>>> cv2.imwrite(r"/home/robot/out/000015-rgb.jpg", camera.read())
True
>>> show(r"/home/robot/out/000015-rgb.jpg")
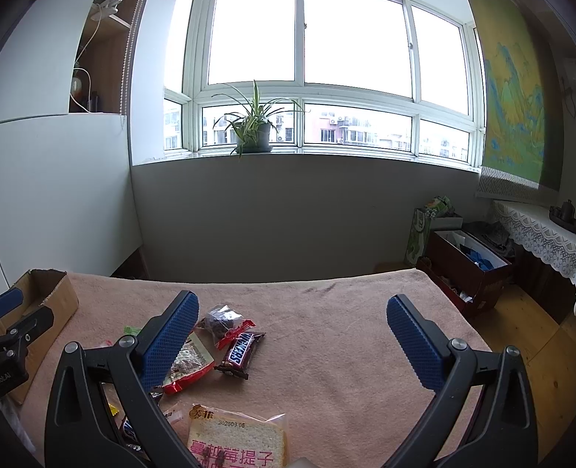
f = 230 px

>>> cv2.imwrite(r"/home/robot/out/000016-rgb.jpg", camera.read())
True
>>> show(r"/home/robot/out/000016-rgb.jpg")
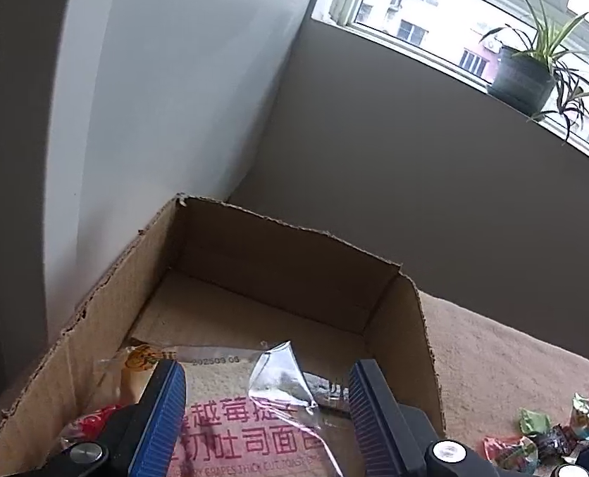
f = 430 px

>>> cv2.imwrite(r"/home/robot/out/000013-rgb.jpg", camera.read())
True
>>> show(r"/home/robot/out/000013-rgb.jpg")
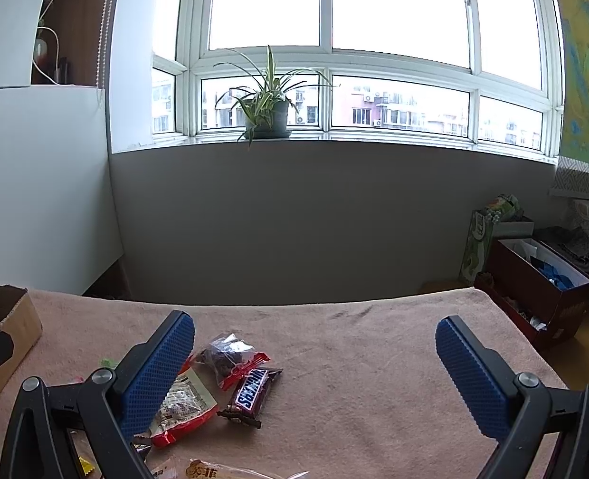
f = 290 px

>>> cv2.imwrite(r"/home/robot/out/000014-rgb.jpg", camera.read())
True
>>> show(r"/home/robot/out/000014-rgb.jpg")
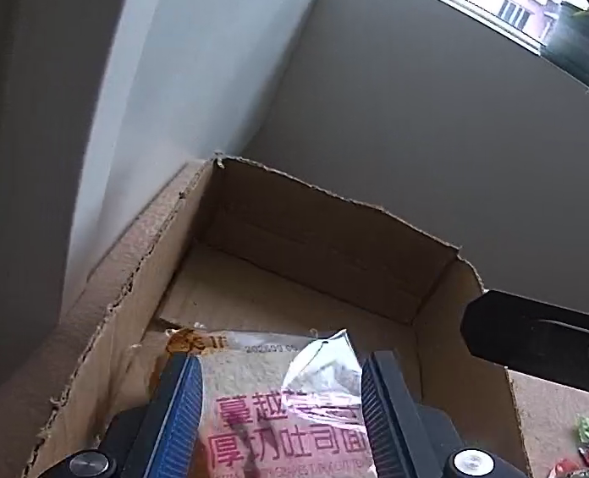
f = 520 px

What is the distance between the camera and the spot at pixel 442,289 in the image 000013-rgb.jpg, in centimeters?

~84.7 centimeters.

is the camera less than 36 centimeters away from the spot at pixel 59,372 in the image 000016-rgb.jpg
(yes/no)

Yes.

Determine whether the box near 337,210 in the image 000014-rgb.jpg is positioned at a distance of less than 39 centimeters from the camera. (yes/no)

Yes.

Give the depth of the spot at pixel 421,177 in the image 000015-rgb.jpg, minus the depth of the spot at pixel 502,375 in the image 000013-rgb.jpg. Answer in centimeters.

70.8 centimeters.

